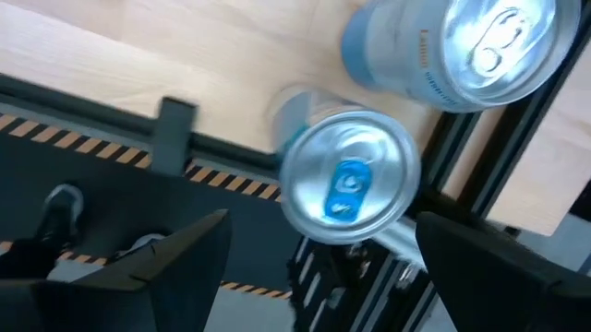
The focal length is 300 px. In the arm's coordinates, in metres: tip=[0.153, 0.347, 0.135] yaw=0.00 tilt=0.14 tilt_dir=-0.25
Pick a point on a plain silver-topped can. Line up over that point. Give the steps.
Plain silver-topped can: at (349, 175)
Where the gripper would land: (322, 208)
Error right in the picture ≈ 0.010 m
Error up in the picture ≈ 0.013 m
Picture right, in the arm's axes = (cos(yaw), sin(yaw)) = (cos(0.00), sin(0.00)) = (1.000, 0.000)
Picture up, in the arm's axes = (-sin(yaw), cos(yaw)) = (0.000, 1.000)
Move = error right × picture right + error up × picture up = 0.010 × (1.000, 0.000) + 0.013 × (0.000, 1.000) = (0.010, 0.013) m
Target = tip + move = (0.153, 0.347) + (0.010, 0.013) = (0.163, 0.360) m
Length of the move = √(0.010² + 0.013²) = 0.016 m
Lined up to begin with (within 0.02 m)? 0.016 < 0.02, so yes
